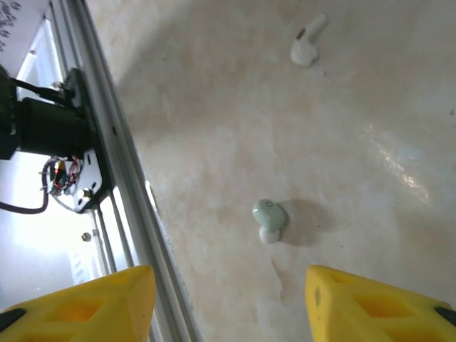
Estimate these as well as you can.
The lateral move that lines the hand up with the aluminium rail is 11.4 cm left.
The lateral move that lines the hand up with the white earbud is 4.8 cm right.
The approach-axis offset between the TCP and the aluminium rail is 20.0 cm.
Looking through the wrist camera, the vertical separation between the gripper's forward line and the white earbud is 6.8 cm up.
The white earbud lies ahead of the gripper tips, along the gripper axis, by 11.9 cm.
